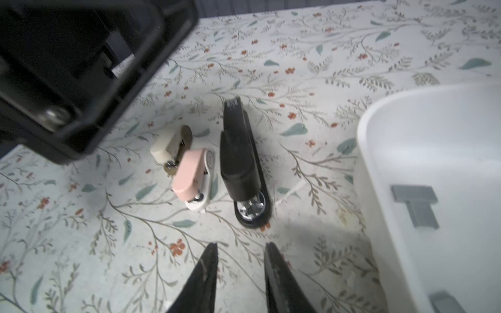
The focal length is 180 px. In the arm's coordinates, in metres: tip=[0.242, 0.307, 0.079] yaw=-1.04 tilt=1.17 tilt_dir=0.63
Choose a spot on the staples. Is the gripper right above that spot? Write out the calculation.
Staples: pixel (415, 193)
Going straight down, the gripper lands at: (259, 272)
Error right in the image ≈ 0.134 m
Error up in the image ≈ 0.045 m
Image right, in the arm's axes = (cos(yaw), sin(yaw)) = (cos(-1.04), sin(-1.04)) = (0.506, -0.862)
Image up, in the arm's axes = (-sin(yaw), cos(yaw)) = (0.862, 0.506)
Move = error right · image right + error up · image up = 0.134 · (0.506, -0.862) + 0.045 · (0.862, 0.506) = (0.107, -0.093) m
Target = tip + move = (0.242, 0.307) + (0.107, -0.093) = (0.349, 0.214) m
Distance to move = √(0.107² + (-0.093)²) = 0.142 m
Lined up (within 0.02 m)? 0.142 ≥ 0.02, so no
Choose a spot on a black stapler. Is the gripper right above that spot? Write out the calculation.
Black stapler: pixel (241, 162)
Going straight down, the gripper lands at: (259, 272)
Error right in the image ≈ 0.002 m
Error up in the image ≈ 0.055 m
Image right, in the arm's axes = (cos(yaw), sin(yaw)) = (cos(-1.04), sin(-1.04)) = (0.506, -0.862)
Image up, in the arm's axes = (-sin(yaw), cos(yaw)) = (0.862, 0.506)
Move = error right · image right + error up · image up = 0.002 · (0.506, -0.862) + 0.055 · (0.862, 0.506) = (0.048, 0.026) m
Target = tip + move = (0.242, 0.307) + (0.048, 0.026) = (0.290, 0.333) m
Distance to move = √(0.048² + 0.026²) = 0.055 m
Lined up (within 0.02 m)? 0.055 ≥ 0.02, so no
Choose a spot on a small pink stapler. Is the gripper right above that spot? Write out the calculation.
Small pink stapler: pixel (192, 176)
Going straight down, the gripper lands at: (259, 272)
Error right in the image ≈ -0.056 m
Error up in the image ≈ 0.073 m
Image right, in the arm's axes = (cos(yaw), sin(yaw)) = (cos(-1.04), sin(-1.04)) = (0.506, -0.862)
Image up, in the arm's axes = (-sin(yaw), cos(yaw)) = (0.862, 0.506)
Move = error right · image right + error up · image up = -0.056 · (0.506, -0.862) + 0.073 · (0.862, 0.506) = (0.035, 0.085) m
Target = tip + move = (0.242, 0.307) + (0.035, 0.085) = (0.277, 0.392) m
Distance to move = √(0.035² + 0.085²) = 0.092 m
Lined up (within 0.02 m)? 0.092 ≥ 0.02, so no
